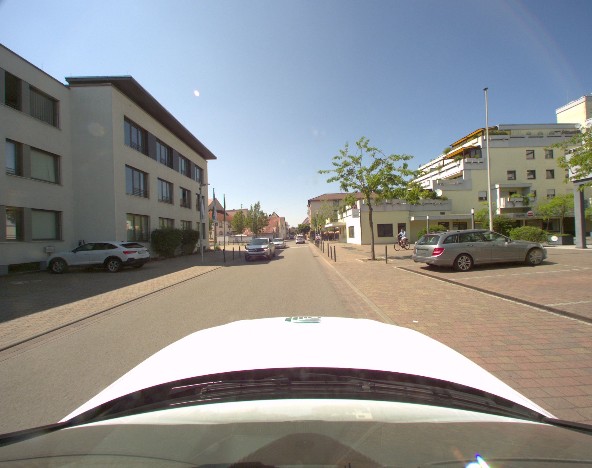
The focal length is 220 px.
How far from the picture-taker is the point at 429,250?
26.8 ft

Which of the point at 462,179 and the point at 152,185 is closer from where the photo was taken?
the point at 152,185

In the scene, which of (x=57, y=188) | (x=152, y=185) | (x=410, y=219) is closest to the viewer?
(x=57, y=188)

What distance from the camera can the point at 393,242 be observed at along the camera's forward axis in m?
26.5

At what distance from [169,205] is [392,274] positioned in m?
19.3

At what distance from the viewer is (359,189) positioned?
13799mm

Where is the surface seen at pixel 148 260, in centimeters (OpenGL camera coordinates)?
(-855, -156, -1250)

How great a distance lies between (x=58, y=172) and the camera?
43.3 ft

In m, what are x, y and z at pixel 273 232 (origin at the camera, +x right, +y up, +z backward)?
(-7.26, 0.19, -61.28)

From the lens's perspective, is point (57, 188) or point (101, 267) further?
point (57, 188)

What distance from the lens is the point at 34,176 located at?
12.1 metres

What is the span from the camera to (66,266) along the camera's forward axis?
1110 cm

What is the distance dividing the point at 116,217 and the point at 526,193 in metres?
44.5

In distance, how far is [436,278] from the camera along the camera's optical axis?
7.02 m

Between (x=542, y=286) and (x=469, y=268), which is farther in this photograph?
(x=469, y=268)

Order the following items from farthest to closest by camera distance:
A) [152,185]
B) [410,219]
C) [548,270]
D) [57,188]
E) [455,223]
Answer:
[455,223], [410,219], [152,185], [57,188], [548,270]

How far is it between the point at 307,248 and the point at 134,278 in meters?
20.5

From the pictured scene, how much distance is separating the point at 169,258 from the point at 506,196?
40.3 metres

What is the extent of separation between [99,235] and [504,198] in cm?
4122

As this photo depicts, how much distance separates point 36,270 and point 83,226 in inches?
123

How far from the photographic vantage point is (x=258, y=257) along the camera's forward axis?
1473 centimetres

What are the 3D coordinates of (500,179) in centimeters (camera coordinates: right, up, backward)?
(2679, 697, -2957)

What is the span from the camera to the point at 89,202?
13.8m
